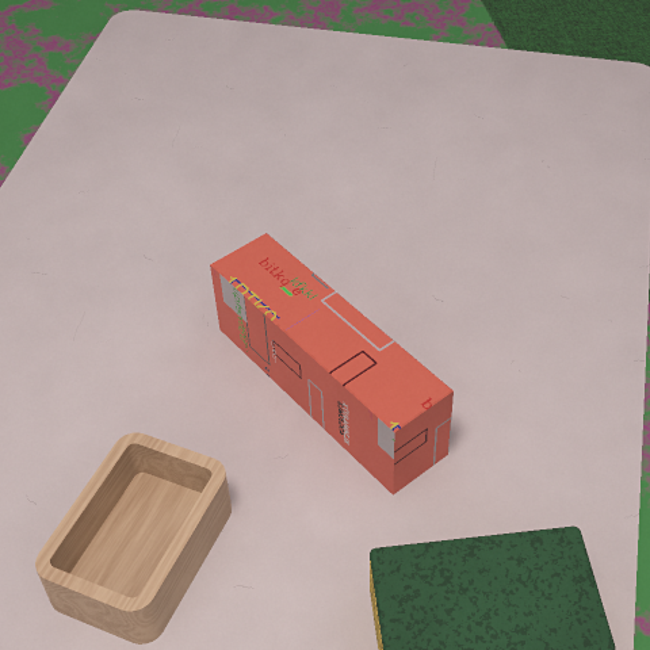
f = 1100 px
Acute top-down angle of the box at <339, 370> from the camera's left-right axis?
51 degrees
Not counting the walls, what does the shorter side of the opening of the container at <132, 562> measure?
4.8 centimetres
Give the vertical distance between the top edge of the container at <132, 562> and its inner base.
2.5 centimetres
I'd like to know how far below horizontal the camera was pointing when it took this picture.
47 degrees
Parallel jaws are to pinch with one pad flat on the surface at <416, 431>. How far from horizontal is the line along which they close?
0 degrees
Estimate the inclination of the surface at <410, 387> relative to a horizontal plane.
0 degrees
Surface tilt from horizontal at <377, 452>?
90 degrees
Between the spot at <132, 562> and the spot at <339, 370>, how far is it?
13.9 centimetres
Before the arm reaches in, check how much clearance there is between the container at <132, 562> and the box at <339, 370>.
6.6 centimetres
